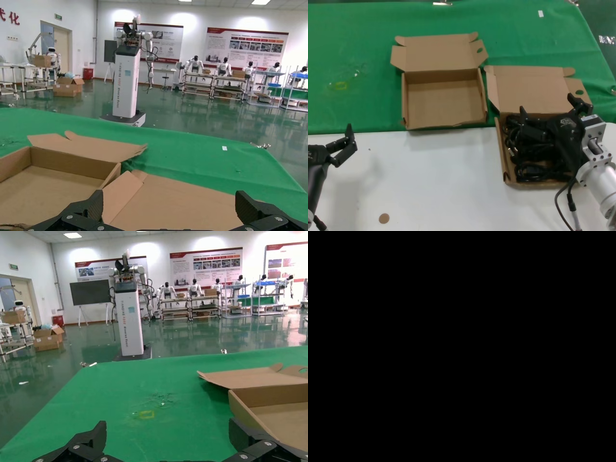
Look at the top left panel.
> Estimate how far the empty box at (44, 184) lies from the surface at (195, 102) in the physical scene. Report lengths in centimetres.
499 cm.
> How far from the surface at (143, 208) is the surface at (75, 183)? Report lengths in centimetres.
18 cm.
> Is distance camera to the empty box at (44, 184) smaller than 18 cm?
No.
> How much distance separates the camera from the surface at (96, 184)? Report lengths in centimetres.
44 cm.
